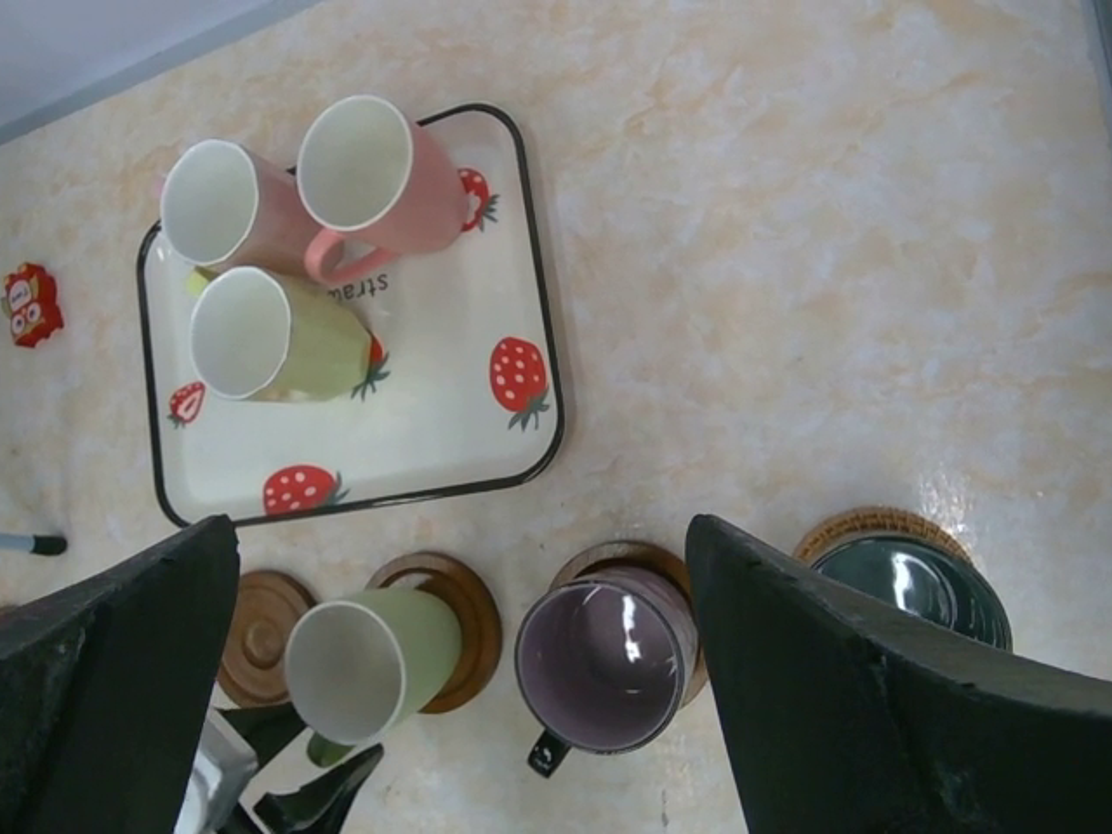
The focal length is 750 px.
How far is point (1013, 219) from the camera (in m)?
0.405
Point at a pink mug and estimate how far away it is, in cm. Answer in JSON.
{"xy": [381, 190], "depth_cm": 48.3}
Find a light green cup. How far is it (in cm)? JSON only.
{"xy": [278, 339], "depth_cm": 47.0}
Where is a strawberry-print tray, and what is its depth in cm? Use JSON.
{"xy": [447, 430], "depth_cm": 53.0}
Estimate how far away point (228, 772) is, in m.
0.318
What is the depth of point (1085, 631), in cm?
38.4
